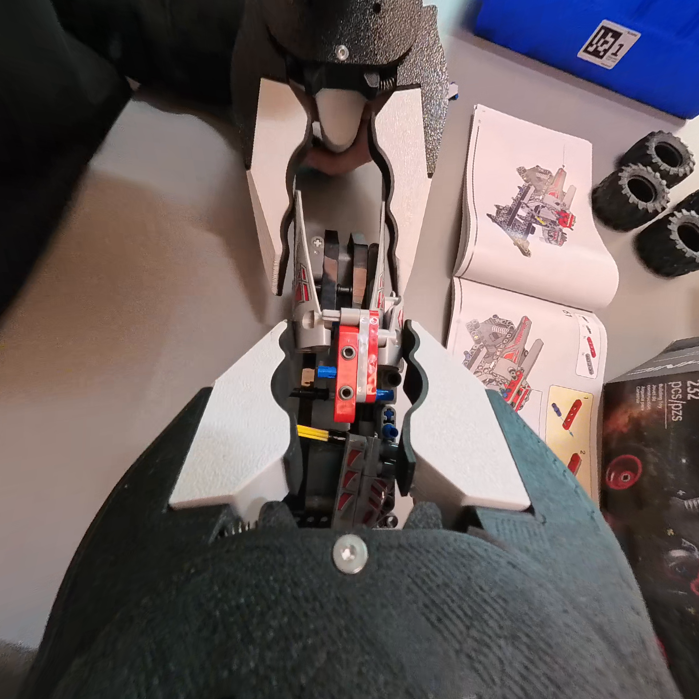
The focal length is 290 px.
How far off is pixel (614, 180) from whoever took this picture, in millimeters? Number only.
261
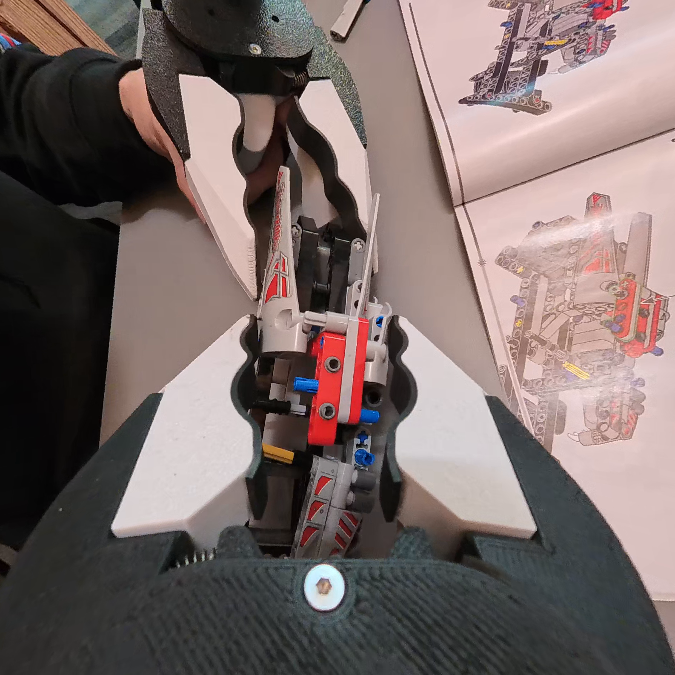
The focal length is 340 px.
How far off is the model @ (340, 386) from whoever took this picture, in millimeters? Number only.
120
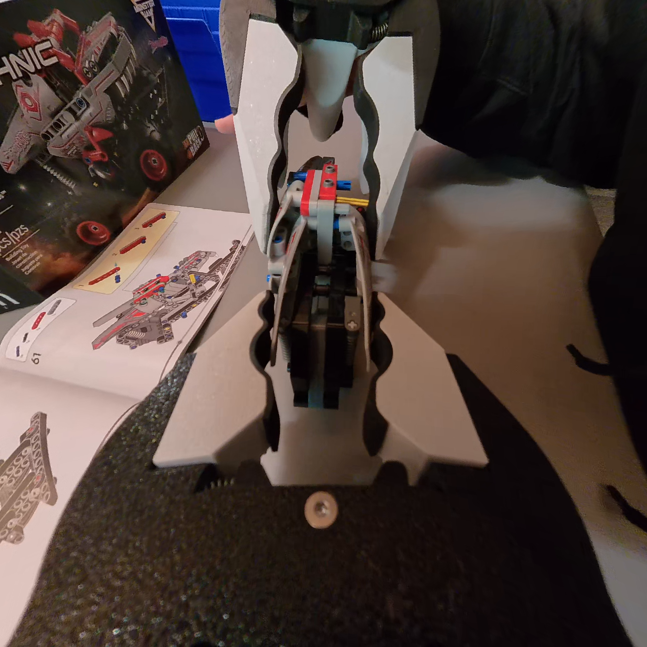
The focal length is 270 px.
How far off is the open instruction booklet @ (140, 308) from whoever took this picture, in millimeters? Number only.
207
